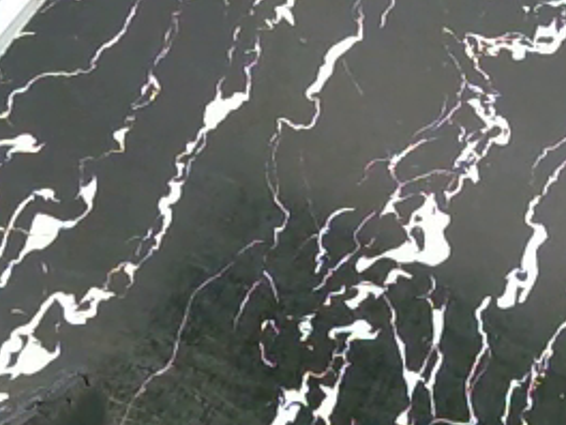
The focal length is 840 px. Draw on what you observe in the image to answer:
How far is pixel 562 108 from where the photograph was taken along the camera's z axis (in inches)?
18.15

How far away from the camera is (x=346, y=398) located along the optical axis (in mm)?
388

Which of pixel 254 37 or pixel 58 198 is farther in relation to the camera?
pixel 254 37

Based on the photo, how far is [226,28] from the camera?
466 millimetres

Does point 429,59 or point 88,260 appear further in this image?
point 429,59

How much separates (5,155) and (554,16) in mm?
312

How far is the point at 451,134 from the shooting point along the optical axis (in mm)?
450

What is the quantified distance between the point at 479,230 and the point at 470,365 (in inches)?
2.85

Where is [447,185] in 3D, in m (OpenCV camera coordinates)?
(0.086, -0.014, 0.436)

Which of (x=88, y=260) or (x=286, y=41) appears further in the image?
(x=286, y=41)

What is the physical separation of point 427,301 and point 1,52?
0.827 ft

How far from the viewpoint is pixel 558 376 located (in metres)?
0.397

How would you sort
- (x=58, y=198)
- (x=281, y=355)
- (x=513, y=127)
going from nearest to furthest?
(x=281, y=355) < (x=58, y=198) < (x=513, y=127)

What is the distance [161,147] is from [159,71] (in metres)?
0.044

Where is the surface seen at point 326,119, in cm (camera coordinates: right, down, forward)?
(2.4, -4.9, 44.8)

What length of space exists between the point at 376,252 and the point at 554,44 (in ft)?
0.561

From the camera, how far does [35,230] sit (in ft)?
1.351

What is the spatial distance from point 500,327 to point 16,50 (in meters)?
0.285

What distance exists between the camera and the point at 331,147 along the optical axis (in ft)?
1.447

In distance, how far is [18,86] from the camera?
443mm

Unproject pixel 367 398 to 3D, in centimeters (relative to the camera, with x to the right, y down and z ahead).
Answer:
(4.0, 8.8, 38.8)

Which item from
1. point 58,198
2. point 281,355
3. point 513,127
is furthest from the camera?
point 513,127

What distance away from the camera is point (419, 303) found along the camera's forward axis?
409mm
